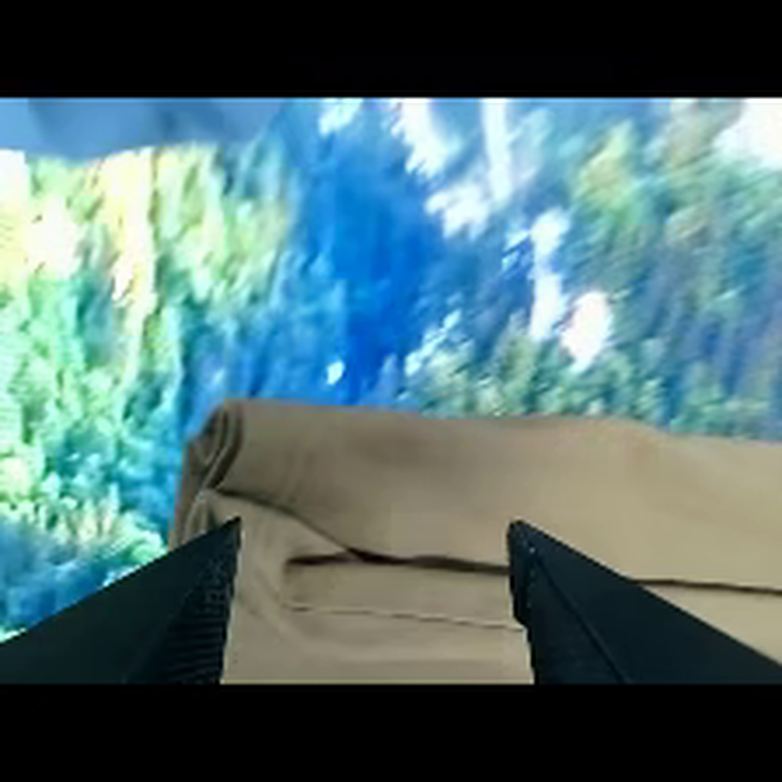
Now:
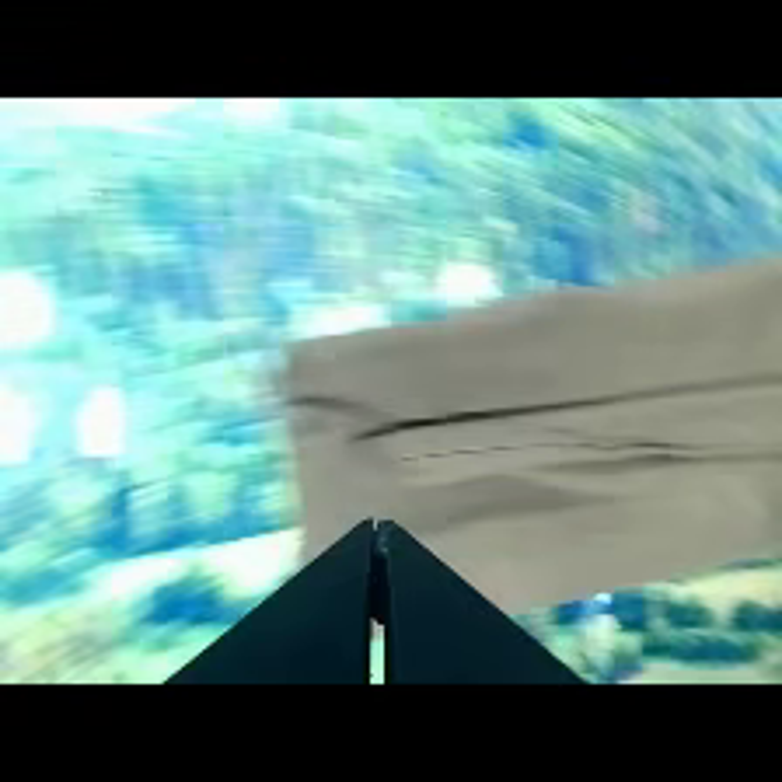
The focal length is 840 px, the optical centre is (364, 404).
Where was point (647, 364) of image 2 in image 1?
out of view
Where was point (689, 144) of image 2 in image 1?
out of view
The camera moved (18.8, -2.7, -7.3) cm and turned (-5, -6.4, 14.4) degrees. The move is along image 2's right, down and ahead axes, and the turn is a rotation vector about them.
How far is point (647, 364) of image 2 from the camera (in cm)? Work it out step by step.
In image 1: out of view, so can't triangulate
Estimated depth ~ 42.3 cm
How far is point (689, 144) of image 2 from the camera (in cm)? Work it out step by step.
In image 1: out of view, so can't triangulate
Estimated depth ~ 41.1 cm
